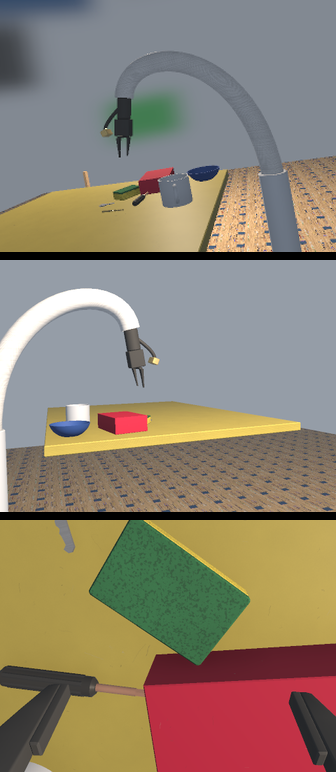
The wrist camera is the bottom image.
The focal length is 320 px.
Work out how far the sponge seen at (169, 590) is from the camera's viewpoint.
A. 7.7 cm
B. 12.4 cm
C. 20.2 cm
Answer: C
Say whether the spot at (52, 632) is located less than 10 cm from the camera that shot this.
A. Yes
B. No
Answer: B
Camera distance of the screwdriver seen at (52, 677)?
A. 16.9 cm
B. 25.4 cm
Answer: B
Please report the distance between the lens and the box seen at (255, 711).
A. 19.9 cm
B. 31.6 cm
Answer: A
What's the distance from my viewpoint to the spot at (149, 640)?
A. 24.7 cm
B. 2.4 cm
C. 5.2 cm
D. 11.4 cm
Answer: A
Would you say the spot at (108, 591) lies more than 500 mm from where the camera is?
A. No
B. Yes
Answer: A
